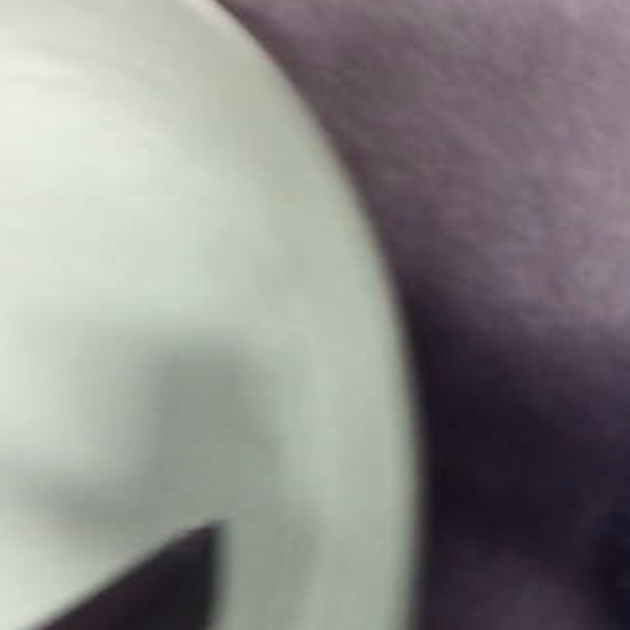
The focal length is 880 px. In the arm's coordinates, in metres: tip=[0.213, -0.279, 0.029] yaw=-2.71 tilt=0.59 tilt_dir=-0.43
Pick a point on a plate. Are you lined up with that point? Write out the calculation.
Plate: at (88, 316)
Going straight down, the gripper lands at: (457, 533)
Gap right in the image ≈ -0.070 m
Gap up in the image ≈ 0.040 m
Image right, in the arm's axes = (cos(yaw), sin(yaw)) = (cos(-2.71), sin(-2.71)) = (-0.908, -0.418)
Image up, in the arm's axes = (-sin(yaw), cos(yaw)) = (0.418, -0.908)
Move = gap right × image right + gap up × image up = -0.070 × (-0.908, -0.418) + 0.040 × (0.418, -0.908) = (0.080, -0.007) m
Goal = tip + move = (0.213, -0.279) + (0.080, -0.007) = (0.293, -0.286) m
Length of the move = √(0.080² + (-0.007)²) = 0.080 m
Lined up (within 0.02 m)? 0.080 ≥ 0.02, so no
